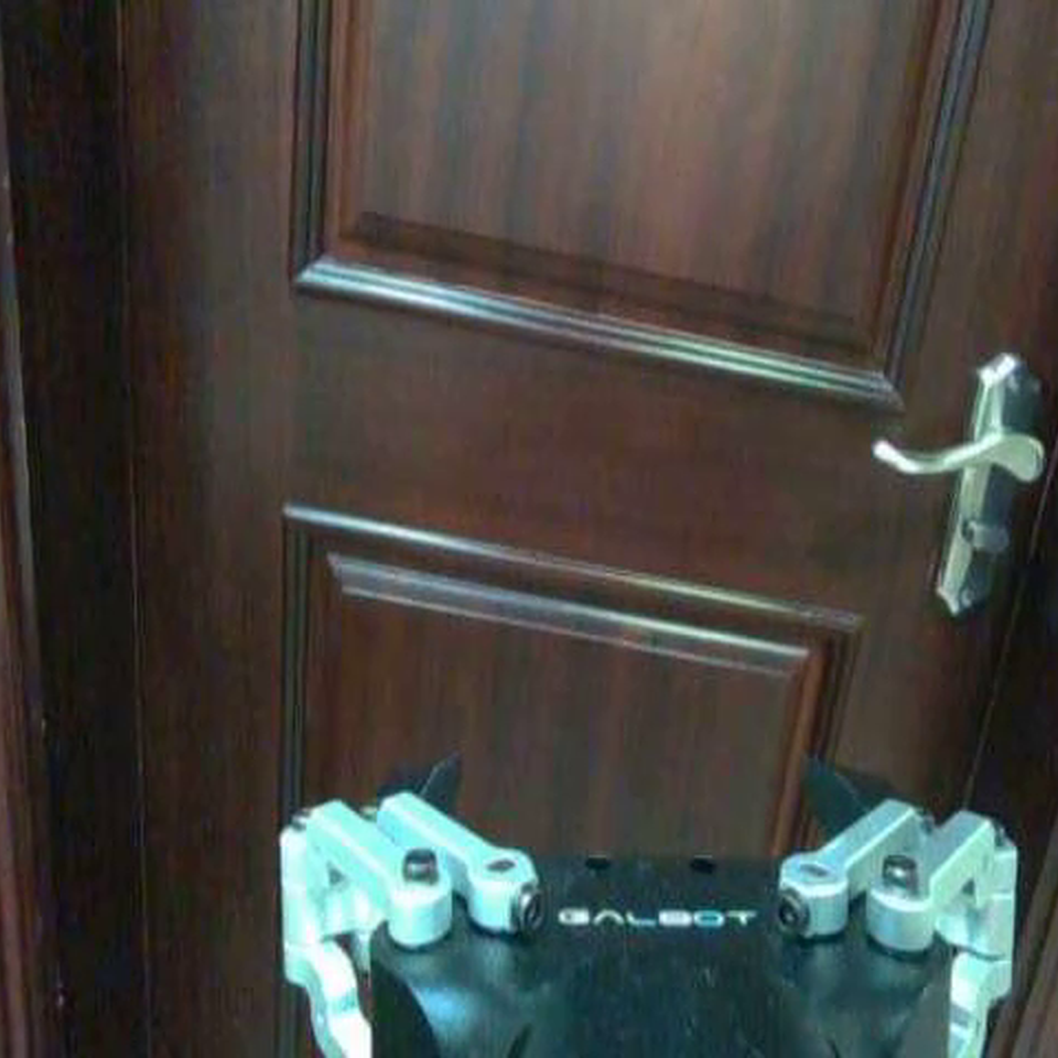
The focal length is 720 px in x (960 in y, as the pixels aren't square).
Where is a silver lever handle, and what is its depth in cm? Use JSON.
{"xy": [1008, 450], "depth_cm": 48.7}
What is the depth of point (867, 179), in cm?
49.0
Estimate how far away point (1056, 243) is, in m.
0.498
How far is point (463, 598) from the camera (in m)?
0.566
